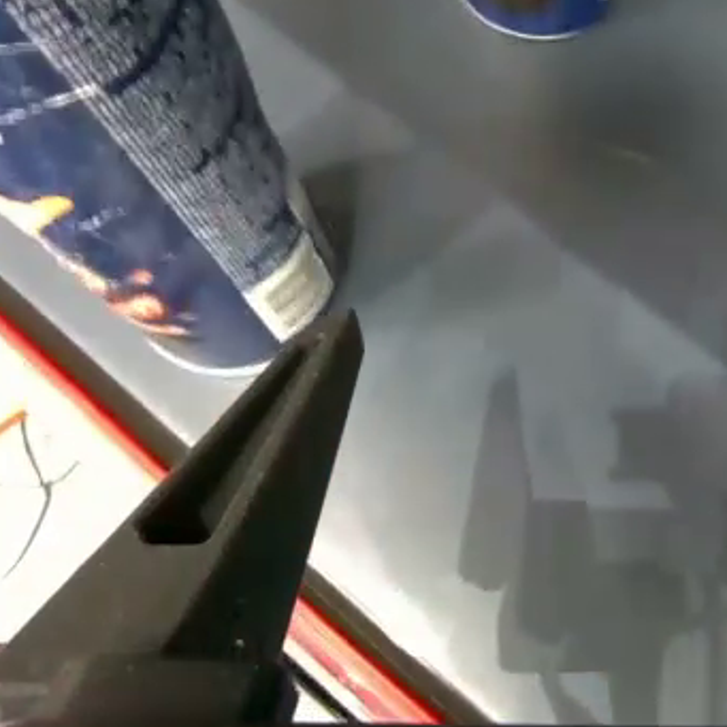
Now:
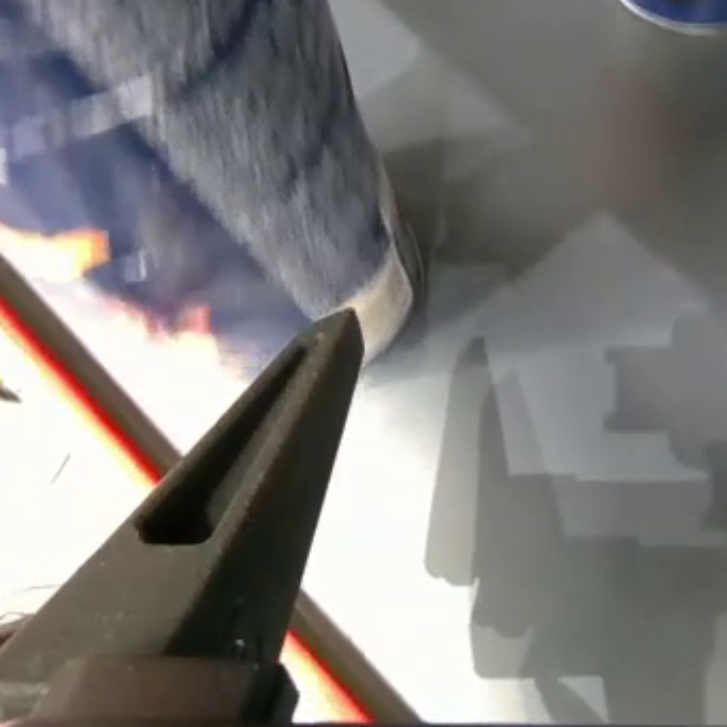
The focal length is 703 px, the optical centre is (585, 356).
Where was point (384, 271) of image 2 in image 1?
[297, 253]
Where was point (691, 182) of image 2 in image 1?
[564, 170]
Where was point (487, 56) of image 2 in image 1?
[384, 84]
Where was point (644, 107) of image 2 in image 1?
[521, 114]
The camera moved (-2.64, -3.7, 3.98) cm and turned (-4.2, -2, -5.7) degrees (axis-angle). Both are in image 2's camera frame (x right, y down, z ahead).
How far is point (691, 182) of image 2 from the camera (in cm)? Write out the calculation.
In image 1: (564, 170)
Lens distortion: small
With the camera's turn undone = (564, 170) rotated by (4.2, 2, 5.7) degrees = (610, 114)
Disparity in x = 610 - 691 = -81 px
Pixels from centre = 610 - 585 = 25 px
Depth = (focal length * move right - pixels from centre * move ahead) / disparity = (703 * (-2.64) - 25 * 3.98) / (-81) = (-1855.92 - 99.5) / (-81) = -1955.42 / (-81) = 24.1 cm
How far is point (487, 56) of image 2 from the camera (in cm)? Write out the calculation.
In image 1: (384, 84)
Lens distortion: small
With the camera's turn undone = (384, 84) rotated by (4.2, 2, 5.7) degrees = (435, 8)
Disparity in x = 435 - 487 = -52 px
Pixels from centre = 435 - 585 = -150 px
Depth = (focal length * move right - pixels from centre * move ahead) / disparity = (703 * (-2.64) - (-150) * 3.98) / (-52) = (-1855.92 - (-597)) / (-52) = -1258.92 / (-52) = 24.2 cm
